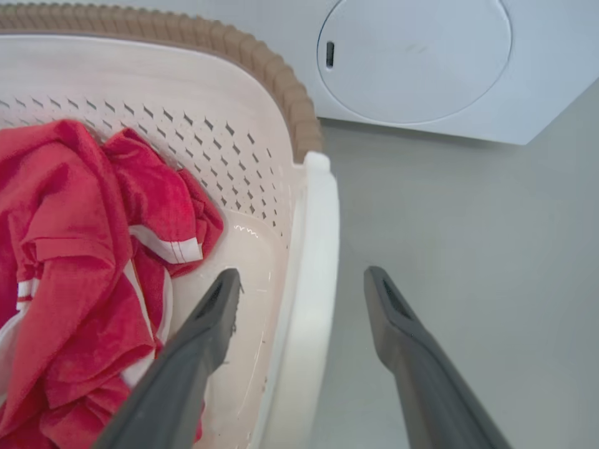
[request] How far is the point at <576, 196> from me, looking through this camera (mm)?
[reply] 221 millimeters
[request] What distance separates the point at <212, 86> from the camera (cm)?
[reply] 13.1 centimeters
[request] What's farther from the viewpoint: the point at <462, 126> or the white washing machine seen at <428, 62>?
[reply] the point at <462, 126>
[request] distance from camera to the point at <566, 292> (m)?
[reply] 0.203 meters
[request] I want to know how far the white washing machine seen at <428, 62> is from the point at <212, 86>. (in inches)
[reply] 4.6 inches
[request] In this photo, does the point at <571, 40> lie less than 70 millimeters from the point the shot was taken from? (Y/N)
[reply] N
